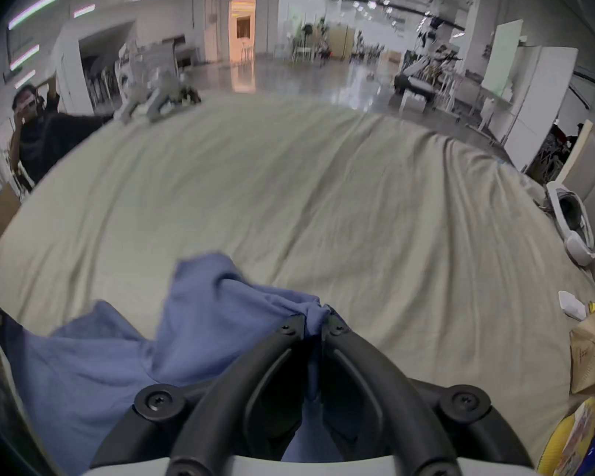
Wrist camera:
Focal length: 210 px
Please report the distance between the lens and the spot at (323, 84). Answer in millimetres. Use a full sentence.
The distance between the lens and the spot at (323, 84) is 2851 millimetres.
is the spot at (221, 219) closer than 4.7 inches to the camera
no
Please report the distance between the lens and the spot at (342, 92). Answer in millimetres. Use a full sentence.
The spot at (342, 92) has a depth from the camera of 2588 millimetres.
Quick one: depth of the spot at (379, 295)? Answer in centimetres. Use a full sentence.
The spot at (379, 295) has a depth from the camera of 20.5 centimetres.
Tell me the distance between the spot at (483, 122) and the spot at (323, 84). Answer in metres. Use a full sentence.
The direct distance between the spot at (483, 122) and the spot at (323, 84) works out to 2.690 metres.
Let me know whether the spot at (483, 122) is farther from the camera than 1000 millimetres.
yes
